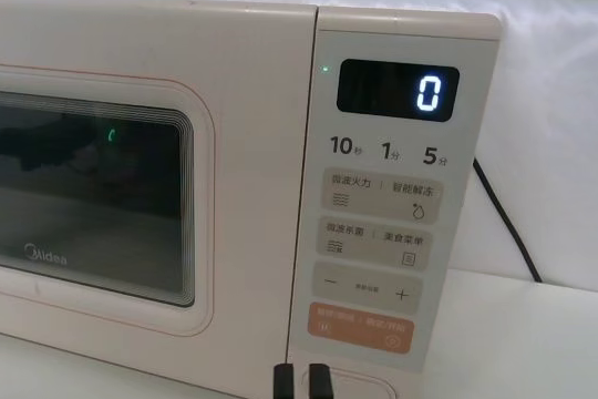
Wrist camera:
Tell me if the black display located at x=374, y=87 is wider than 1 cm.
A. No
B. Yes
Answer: B. Yes
